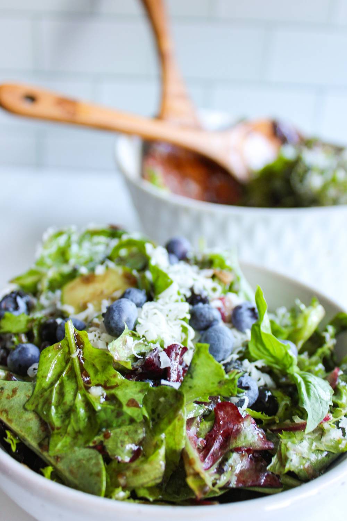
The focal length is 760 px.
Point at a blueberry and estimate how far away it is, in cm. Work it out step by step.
Position in the image: (120, 316)
Edge pixels: (108, 332), (131, 301)
Size in the image = √((131 − 108)² + (332 − 301)²) = 39 px
True size ≈ 1.6 cm
Depth = focal length × true size ÷ size in the image = 760 × 1.6 ÷ 39 = 31.2 cm
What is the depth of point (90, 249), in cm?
40.8
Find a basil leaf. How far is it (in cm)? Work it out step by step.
Position in the image: (269, 341)
Edge pixels: (256, 289), (281, 371)
Size in the image = √((281 − 256)² + (371 − 289)²) = 86 px
True size ≈ 3.7 cm
Depth = focal length × true size ÷ size in the image = 760 × 3.7 ÷ 86 = 32.7 cm
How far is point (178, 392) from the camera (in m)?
0.284
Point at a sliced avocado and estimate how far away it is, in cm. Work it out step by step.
Position in the image: (96, 287)
Edge pixels: (61, 300), (133, 275)
Size in the image = √((133 − 61)² + (300 − 275)²) = 76 px
True size ≈ 3.6 cm
Depth = focal length × true size ÷ size in the image = 760 × 3.6 ÷ 76 = 36.0 cm
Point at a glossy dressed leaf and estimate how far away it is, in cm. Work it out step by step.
Position in the image: (76, 394)
Edge pixels: (50, 346), (108, 427)
Size in the image = √((108 − 50)² + (427 − 346)²) = 100 px
True size ≈ 3.8 cm
Depth = focal length × true size ÷ size in the image = 760 × 3.8 ÷ 100 = 28.9 cm
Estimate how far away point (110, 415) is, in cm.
28.6
